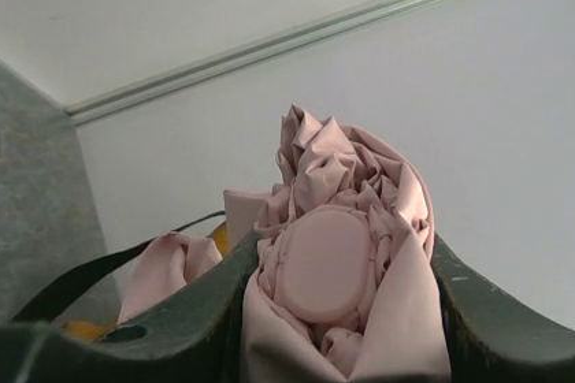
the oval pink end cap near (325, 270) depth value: 10.4 cm.
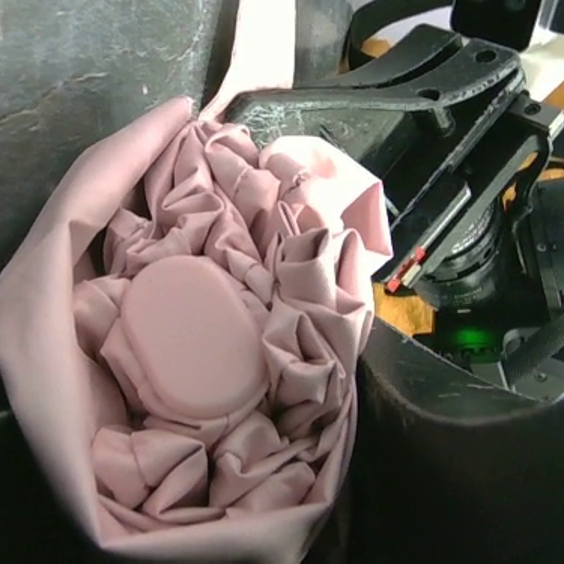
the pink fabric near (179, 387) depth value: 8.2 cm.
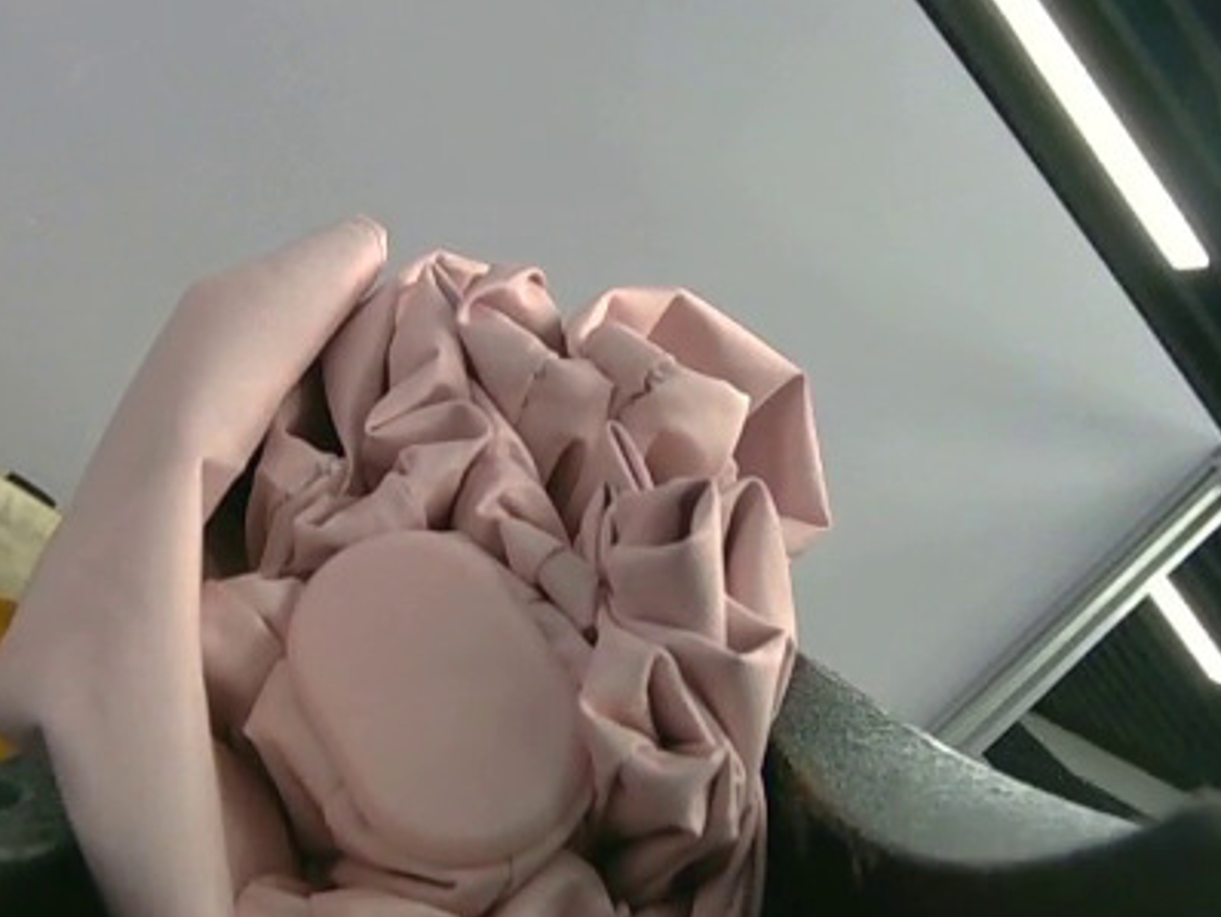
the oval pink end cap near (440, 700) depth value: 8.6 cm.
